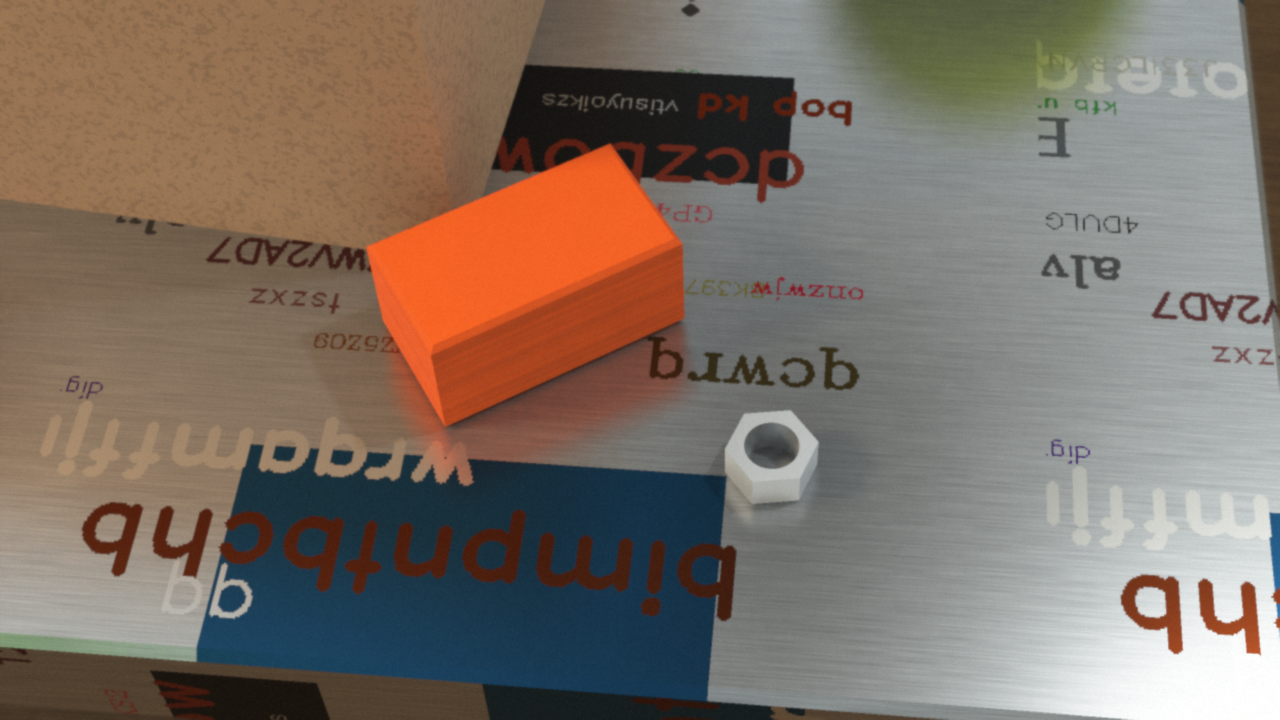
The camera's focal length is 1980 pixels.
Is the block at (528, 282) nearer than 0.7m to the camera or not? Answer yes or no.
Yes.
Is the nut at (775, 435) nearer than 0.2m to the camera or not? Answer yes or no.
No.
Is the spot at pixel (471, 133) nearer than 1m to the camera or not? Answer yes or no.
Yes.
